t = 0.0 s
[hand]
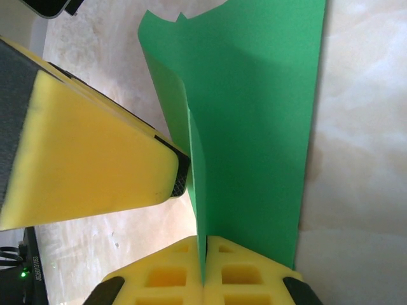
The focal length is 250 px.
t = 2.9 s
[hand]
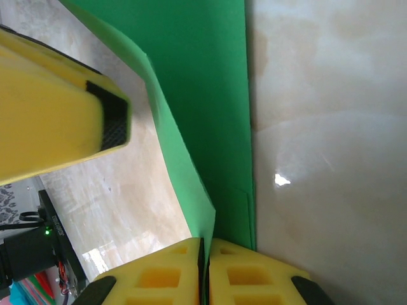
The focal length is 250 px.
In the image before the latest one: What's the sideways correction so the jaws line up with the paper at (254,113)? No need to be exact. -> right 2 cm
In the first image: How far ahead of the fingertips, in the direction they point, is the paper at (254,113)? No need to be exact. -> 2 cm
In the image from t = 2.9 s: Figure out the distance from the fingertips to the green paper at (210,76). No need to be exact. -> 6 cm
